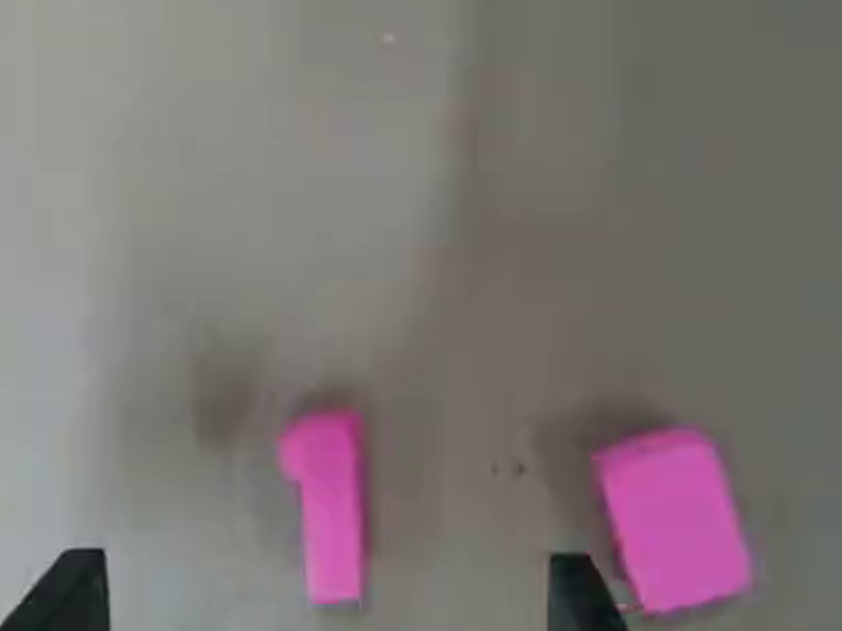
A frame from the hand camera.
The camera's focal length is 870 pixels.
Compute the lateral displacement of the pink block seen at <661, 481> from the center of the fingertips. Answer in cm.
6.4 centimetres right

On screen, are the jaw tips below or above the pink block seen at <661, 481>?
below

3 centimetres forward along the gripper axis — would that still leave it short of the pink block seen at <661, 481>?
no

